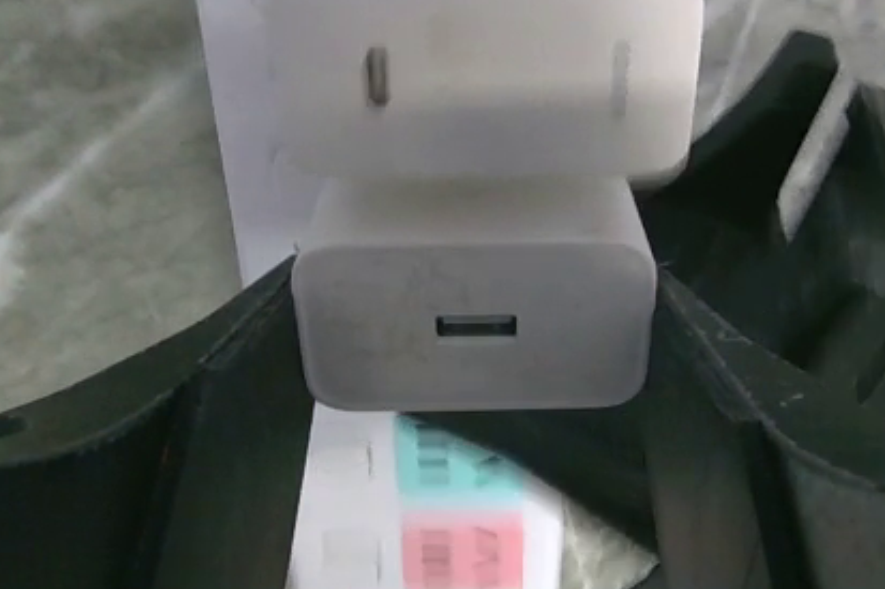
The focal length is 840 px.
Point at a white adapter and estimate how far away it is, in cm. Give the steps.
Location: (448, 294)
Edges: (296, 296), (654, 293)
Span in the image = sqrt((654 - 296)^2 + (296 - 293)^2) = 358 px
Actual span ≈ 5.2 cm
Distance from the camera = focal length * actual span / span in the image = 840 * 5.2 / 358 = 12.2 cm
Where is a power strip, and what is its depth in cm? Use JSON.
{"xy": [425, 570], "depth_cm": 23.4}
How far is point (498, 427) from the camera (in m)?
0.201
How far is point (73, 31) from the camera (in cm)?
20.3
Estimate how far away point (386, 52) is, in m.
0.107
